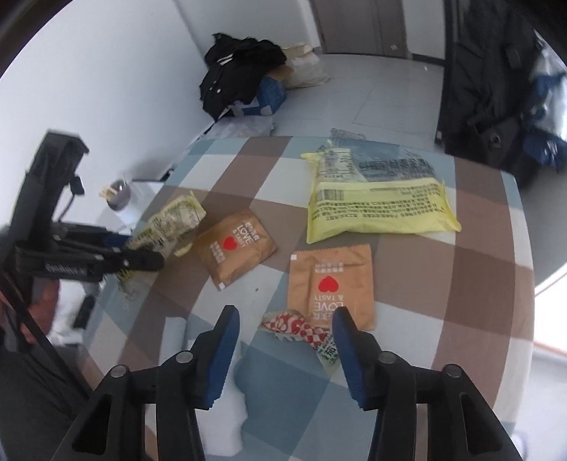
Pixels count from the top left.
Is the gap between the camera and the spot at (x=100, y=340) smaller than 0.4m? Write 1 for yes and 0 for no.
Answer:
1
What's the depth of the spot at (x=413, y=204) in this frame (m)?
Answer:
The depth is 0.172m.
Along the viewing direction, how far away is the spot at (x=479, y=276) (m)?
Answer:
Roughly 0.131m from the viewpoint.
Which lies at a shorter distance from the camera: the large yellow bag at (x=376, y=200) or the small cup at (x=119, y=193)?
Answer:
The large yellow bag sits closer.
